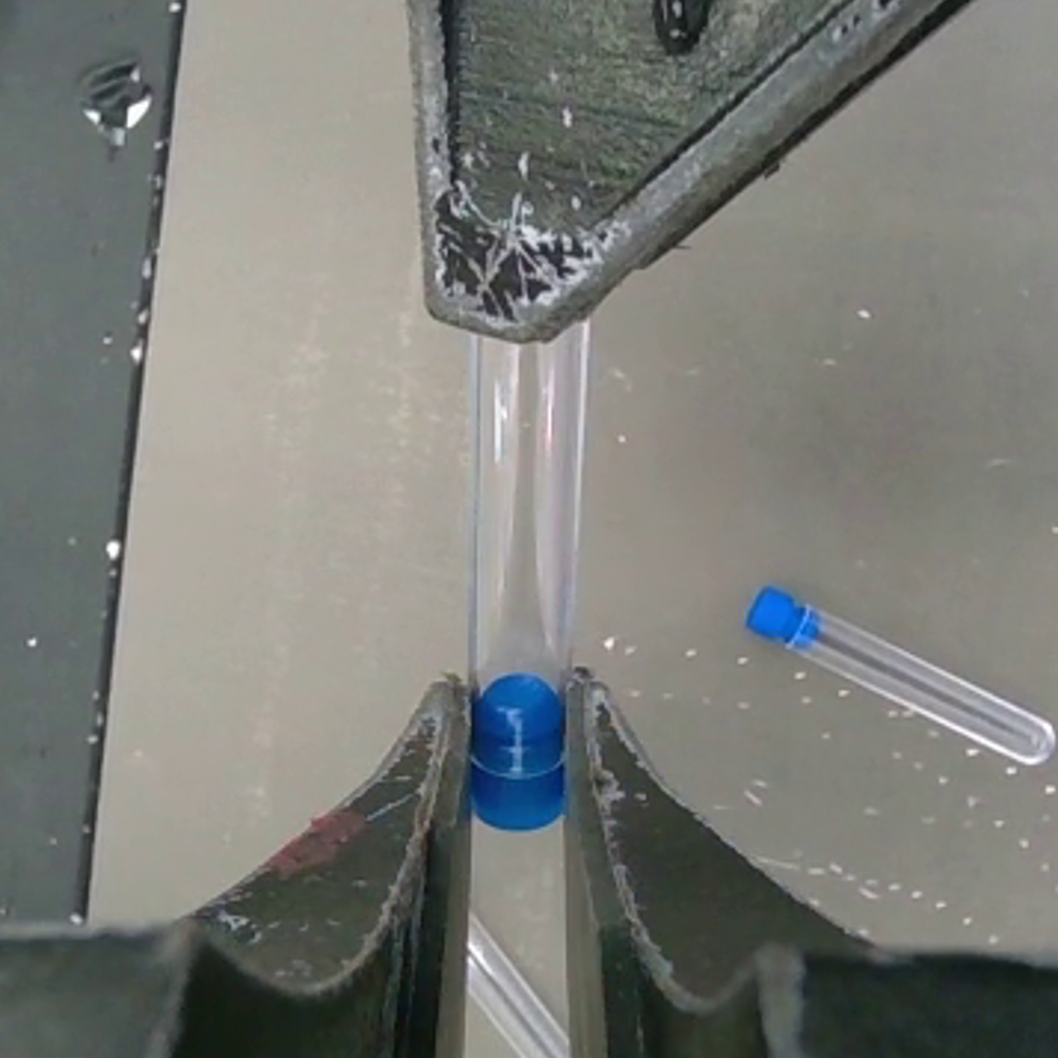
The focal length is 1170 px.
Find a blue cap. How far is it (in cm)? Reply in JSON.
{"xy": [517, 739], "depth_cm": 13.9}
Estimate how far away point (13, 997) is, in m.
0.033
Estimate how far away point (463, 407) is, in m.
0.313
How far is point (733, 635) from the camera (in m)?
0.313
